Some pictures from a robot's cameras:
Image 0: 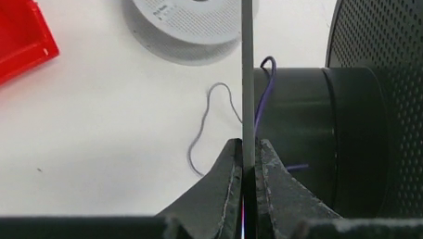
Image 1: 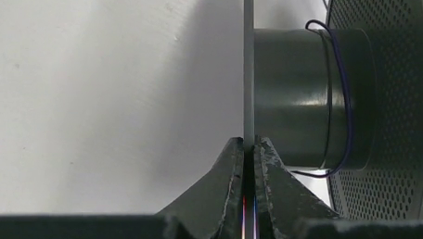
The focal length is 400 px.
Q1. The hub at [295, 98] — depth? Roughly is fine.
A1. roughly 202 mm

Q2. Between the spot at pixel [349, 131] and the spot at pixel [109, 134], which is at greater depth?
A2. the spot at pixel [109, 134]

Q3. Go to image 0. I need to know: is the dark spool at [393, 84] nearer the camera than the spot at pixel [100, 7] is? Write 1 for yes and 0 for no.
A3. 1

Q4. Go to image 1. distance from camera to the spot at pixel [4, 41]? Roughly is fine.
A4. roughly 313 mm

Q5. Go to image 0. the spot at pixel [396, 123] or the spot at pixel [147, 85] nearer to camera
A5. the spot at pixel [396, 123]

